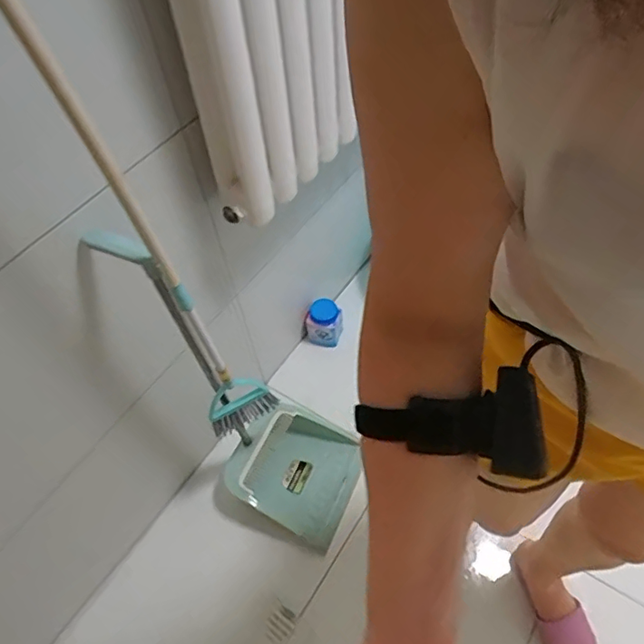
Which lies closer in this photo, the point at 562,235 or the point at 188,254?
the point at 562,235

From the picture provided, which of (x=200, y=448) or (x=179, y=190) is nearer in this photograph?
(x=179, y=190)

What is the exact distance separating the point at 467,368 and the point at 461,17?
0.22 m

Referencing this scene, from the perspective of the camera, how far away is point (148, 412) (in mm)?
1013

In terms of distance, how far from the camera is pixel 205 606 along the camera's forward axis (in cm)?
123.1

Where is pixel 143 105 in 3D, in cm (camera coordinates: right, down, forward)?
(-23.7, -28.8, 71.0)

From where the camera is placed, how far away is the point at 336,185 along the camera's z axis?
1214 mm

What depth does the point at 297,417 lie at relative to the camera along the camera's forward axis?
1.23 metres

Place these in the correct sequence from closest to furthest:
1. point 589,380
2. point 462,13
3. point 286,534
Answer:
point 462,13
point 589,380
point 286,534

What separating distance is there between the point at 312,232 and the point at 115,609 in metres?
0.93

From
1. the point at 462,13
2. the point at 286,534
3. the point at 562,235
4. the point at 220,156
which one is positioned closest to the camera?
the point at 462,13

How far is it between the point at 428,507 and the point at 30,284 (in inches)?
23.83

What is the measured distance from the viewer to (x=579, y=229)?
0.24 m

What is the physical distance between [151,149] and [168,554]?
0.89 meters

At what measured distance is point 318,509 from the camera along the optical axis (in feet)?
3.89

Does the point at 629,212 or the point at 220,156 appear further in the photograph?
the point at 220,156

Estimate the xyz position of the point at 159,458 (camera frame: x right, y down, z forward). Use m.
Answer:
(-0.341, 0.286, 1.117)

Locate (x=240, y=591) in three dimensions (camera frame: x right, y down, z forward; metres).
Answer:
(-0.193, 0.641, 1.267)

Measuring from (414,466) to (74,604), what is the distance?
3.370 feet

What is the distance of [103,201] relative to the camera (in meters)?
0.73

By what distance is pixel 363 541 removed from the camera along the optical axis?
109.7cm

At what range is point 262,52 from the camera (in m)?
0.69

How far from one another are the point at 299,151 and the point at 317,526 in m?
0.79
